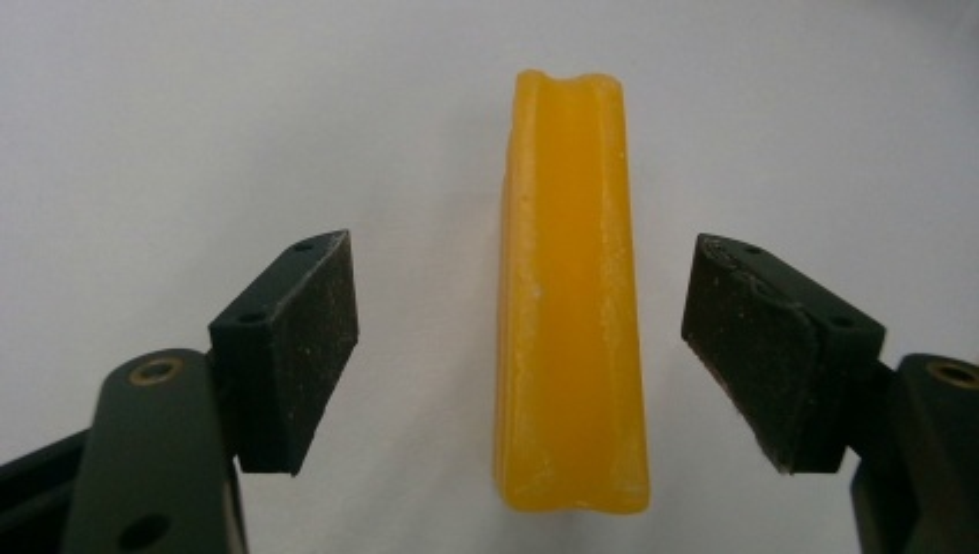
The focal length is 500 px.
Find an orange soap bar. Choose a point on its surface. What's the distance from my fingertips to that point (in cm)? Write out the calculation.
Where the fingertips would meet: pixel (511, 255), depth: about 10.8 cm
Orange soap bar: pixel (569, 386), depth: about 10.9 cm
Ahead = object depth - fingertip depth = 10.9 - 10.8 = 0.1 cm
Right of the fingertips: about 1.2 cm
Down from the fingertips: about 2.8 cm
Distance = sqrt(ahead^2 + right^2 + down^2) = sqrt(0.1^2 + 1.2^2 + 2.8^2) = 3.0 cm
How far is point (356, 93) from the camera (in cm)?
21.0
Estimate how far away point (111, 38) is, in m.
0.218
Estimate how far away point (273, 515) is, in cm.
16.0
